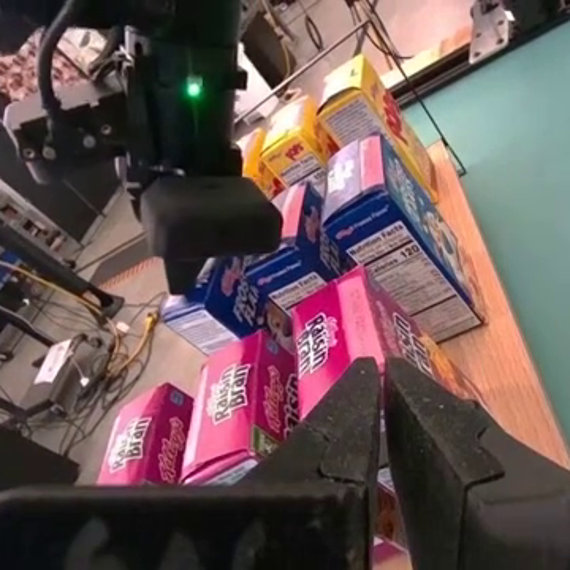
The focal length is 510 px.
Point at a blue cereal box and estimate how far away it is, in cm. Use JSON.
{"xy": [383, 224], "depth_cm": 27.7}
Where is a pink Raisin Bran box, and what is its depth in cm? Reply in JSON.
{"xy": [144, 453], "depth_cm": 24.7}
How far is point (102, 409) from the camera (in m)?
2.792
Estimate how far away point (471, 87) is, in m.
0.623
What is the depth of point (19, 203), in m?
4.799
